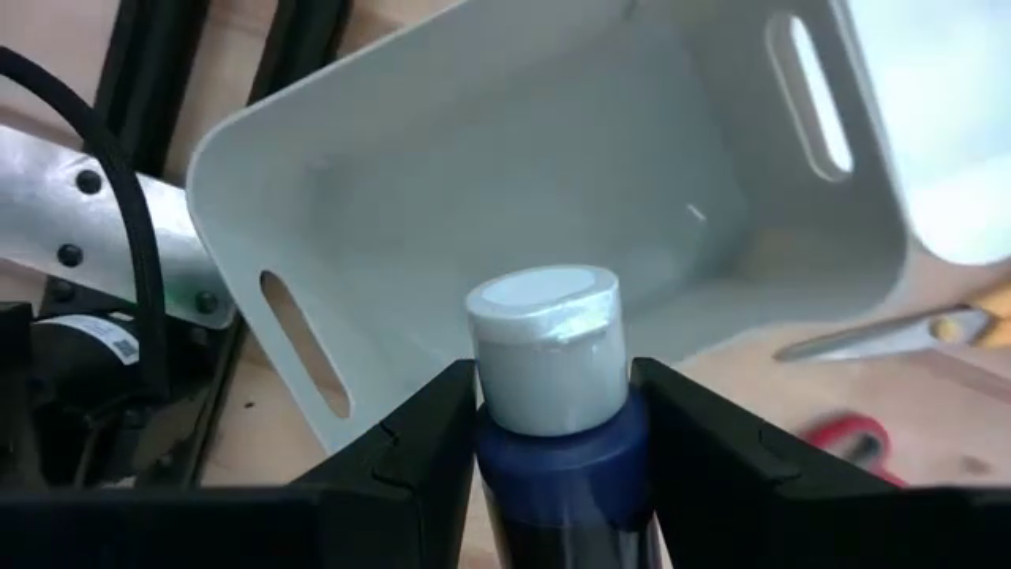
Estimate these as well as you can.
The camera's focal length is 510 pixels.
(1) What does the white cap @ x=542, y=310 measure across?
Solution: 0.9 inches.
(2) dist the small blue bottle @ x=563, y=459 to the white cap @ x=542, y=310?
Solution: 0.9 inches.
